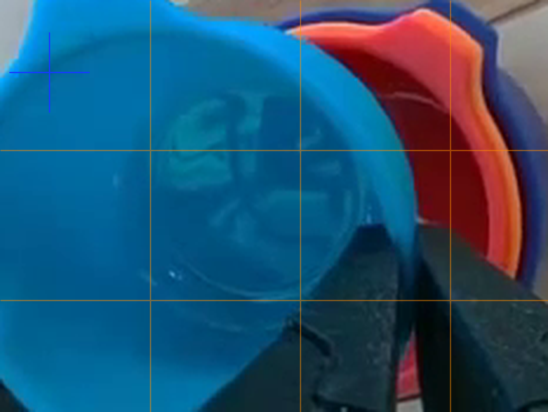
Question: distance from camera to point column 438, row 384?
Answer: Around 8.6 cm.

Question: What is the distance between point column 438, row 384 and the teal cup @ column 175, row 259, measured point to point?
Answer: Around 6.5 cm.

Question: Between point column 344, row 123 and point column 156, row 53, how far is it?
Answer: Around 3.2 cm.

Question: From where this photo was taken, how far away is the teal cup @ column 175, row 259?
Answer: Around 13.9 cm.

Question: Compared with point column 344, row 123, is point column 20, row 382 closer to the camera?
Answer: No.

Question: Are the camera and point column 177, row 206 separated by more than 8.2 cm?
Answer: Yes.

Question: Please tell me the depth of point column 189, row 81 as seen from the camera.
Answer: Around 12.5 cm.

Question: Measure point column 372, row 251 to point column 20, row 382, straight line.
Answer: Around 6.5 cm.

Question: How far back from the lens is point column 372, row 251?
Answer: Around 9.5 cm.

